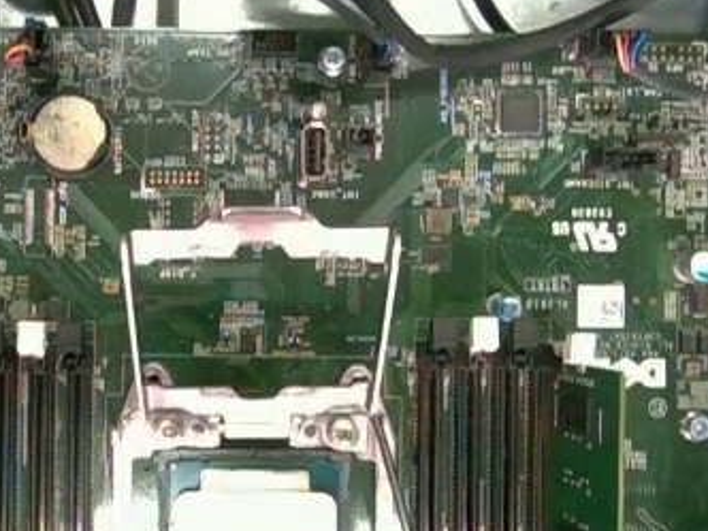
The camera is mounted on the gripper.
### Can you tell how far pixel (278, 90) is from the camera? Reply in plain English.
Maybe 23.1 cm.

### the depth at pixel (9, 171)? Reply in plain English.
Approximately 21.9 cm.

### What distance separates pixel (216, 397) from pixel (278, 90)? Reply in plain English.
They're about 8.5 cm apart.

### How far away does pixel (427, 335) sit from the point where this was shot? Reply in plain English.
Close to 23.4 cm.

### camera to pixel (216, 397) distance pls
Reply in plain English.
Estimated at 22.3 cm.

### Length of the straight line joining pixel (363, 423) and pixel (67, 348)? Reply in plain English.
The distance is about 8.0 cm.

